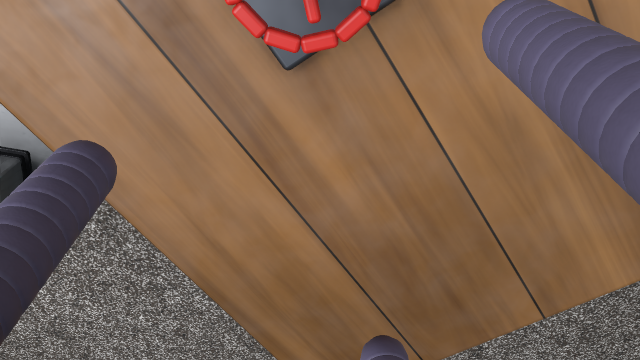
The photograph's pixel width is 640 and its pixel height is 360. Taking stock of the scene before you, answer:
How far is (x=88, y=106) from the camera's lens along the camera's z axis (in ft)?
1.253

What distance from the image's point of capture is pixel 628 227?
441mm

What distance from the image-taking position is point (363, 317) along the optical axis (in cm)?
50.5

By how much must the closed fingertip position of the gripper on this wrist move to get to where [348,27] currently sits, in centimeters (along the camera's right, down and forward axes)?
(1.5, -9.2, 13.0)

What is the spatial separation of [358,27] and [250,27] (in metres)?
0.062

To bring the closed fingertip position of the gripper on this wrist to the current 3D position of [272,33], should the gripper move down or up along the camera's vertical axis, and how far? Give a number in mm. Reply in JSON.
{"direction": "up", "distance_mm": 90}

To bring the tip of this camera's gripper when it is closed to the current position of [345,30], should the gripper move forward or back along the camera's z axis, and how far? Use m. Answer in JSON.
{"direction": "forward", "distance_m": 0.131}

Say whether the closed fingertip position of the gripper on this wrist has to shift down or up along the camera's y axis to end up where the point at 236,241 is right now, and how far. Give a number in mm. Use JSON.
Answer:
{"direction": "down", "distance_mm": 54}

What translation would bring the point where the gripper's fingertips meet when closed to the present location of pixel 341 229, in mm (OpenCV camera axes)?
(19, 42, 304)

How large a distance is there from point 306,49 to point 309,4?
0.025 m

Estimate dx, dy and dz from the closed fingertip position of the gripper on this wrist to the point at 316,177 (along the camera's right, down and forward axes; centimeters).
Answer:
(-0.5, -0.7, 27.4)

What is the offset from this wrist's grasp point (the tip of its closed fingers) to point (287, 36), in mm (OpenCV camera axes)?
(-20, -88, 134)

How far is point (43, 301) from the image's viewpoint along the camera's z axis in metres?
1.583

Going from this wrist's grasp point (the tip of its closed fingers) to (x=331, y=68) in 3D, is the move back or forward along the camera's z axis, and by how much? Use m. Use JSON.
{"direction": "forward", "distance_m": 0.223}

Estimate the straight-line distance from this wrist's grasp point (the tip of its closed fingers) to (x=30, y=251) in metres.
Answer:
0.076

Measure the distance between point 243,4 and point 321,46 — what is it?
50mm

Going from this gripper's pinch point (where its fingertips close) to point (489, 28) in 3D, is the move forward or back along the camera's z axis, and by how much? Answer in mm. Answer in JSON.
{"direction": "back", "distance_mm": 36}

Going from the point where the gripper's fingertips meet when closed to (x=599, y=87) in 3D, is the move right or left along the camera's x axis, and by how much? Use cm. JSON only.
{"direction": "right", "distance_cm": 3.7}

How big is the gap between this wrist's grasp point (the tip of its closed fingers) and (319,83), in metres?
0.243

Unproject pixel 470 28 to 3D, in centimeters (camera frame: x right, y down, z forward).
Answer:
(11.1, -11.1, 34.8)
